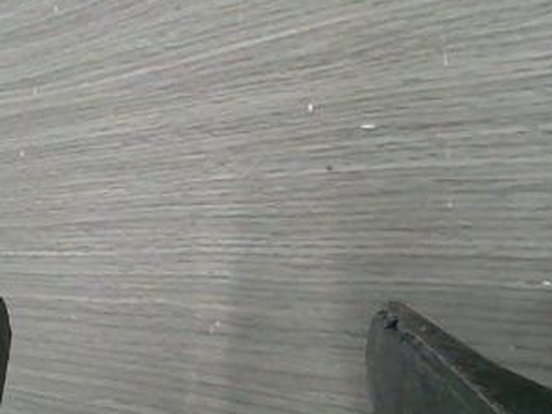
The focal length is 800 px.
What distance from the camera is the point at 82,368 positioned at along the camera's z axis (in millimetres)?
282

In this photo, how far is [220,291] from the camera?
245 mm

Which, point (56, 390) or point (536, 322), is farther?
point (56, 390)

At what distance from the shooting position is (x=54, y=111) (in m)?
0.32

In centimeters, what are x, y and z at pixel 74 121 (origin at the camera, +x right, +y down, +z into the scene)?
(-8.0, -3.4, 31.1)

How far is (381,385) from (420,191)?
75mm

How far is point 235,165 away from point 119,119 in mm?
66

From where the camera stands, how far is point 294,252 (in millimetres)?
229

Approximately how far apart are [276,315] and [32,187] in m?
0.14

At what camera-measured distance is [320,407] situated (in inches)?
8.43

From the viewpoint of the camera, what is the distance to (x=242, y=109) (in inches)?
9.94

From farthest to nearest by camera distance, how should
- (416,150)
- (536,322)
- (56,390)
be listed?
(56,390), (416,150), (536,322)

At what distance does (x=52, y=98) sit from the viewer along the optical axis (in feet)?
1.06

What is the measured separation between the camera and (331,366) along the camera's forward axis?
214mm

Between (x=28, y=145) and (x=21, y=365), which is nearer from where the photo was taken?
(x=21, y=365)

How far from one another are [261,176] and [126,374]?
8.4cm

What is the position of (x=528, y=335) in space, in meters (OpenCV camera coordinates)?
(0.056, 0.029, 0.183)

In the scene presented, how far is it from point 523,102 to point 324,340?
0.08 metres

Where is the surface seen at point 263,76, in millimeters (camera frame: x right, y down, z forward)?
(-5, -40, 249)

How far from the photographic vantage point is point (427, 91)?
8.29 inches

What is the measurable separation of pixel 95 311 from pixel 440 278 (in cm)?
13.6

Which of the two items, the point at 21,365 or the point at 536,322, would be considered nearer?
the point at 536,322

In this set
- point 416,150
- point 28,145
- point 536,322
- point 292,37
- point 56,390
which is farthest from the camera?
point 28,145
